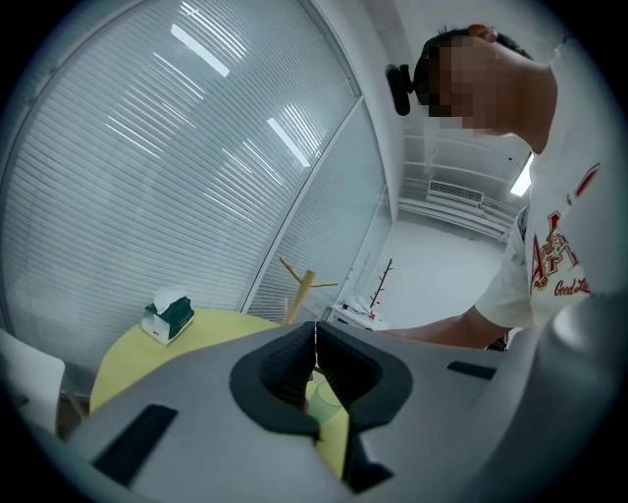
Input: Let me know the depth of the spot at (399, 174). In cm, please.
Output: Around 199.8 centimetres
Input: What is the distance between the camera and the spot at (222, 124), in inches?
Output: Around 14.2 inches
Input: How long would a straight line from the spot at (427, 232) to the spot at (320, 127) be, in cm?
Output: Around 260.5 centimetres
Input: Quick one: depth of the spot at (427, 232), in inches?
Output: Around 90.3 inches
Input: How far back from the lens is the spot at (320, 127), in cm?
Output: Around 67.4 centimetres
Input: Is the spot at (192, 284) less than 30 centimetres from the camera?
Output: No
